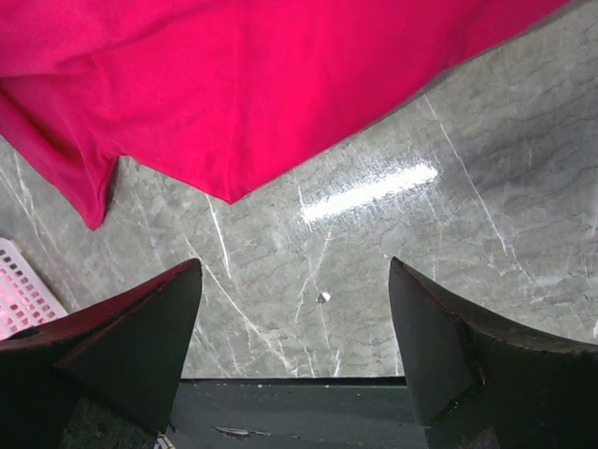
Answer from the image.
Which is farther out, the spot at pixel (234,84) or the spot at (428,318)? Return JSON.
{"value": "spot at pixel (234,84)"}

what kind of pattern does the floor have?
It's a grey marble-like pattern with thin white veins.

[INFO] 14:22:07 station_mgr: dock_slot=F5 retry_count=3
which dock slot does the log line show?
The log line shows dock slot F5.

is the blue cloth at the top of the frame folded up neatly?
the cloth is red, and not neatly folded

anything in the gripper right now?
nothing, it's empty

